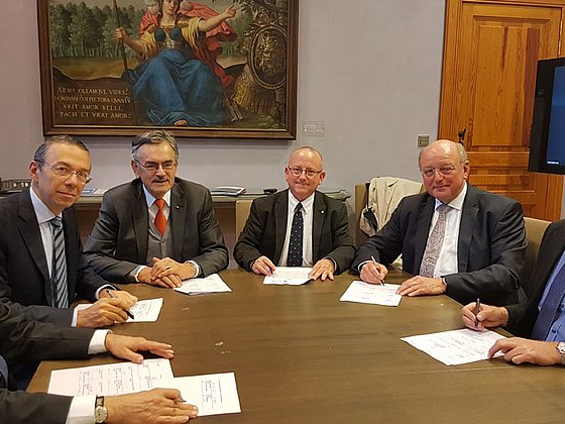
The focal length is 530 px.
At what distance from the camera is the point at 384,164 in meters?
4.62

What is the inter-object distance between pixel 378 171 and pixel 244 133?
1.22 metres

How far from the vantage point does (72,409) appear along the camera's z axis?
3.50 ft

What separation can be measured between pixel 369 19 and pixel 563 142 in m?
1.80

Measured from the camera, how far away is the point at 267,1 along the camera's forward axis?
4.21 m

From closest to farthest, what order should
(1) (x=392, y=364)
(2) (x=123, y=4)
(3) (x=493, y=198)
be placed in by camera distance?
(1) (x=392, y=364) → (3) (x=493, y=198) → (2) (x=123, y=4)

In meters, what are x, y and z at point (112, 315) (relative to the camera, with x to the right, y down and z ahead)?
(-0.53, 0.32, 1.64)

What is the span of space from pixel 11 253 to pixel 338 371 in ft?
4.12

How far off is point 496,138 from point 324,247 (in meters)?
2.72

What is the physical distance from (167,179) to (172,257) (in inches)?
15.2

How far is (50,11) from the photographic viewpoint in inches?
155

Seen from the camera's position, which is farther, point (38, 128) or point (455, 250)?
point (38, 128)

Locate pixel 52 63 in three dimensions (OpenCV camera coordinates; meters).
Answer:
(-1.74, -1.13, 3.99)

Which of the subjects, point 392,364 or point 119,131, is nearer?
point 392,364

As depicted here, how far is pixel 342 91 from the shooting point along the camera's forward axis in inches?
176

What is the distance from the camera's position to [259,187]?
444 centimetres

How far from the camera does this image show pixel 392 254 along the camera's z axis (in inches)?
108

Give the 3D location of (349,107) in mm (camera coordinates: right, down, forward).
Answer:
(569, -887, 4507)

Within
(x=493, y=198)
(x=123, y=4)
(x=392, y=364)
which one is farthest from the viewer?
(x=123, y=4)

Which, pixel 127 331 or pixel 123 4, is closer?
pixel 127 331

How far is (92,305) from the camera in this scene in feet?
5.58

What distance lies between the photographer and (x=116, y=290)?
2006mm

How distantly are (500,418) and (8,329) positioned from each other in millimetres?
1275
